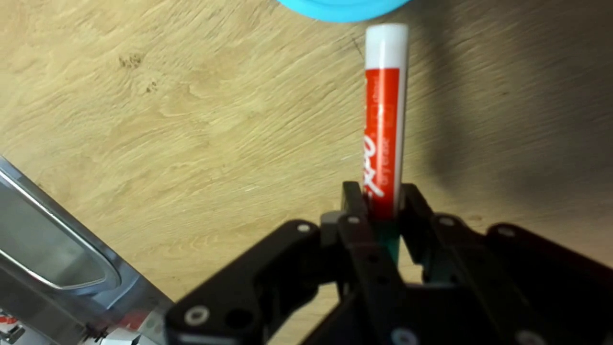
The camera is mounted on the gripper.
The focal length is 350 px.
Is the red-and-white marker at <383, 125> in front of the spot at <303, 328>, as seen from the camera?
Yes
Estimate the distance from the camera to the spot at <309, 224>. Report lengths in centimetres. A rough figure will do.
12 cm
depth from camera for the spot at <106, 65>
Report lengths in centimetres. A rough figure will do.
31 cm
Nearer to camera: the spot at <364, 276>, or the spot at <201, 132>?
The spot at <364, 276>
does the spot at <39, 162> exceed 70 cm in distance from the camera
No
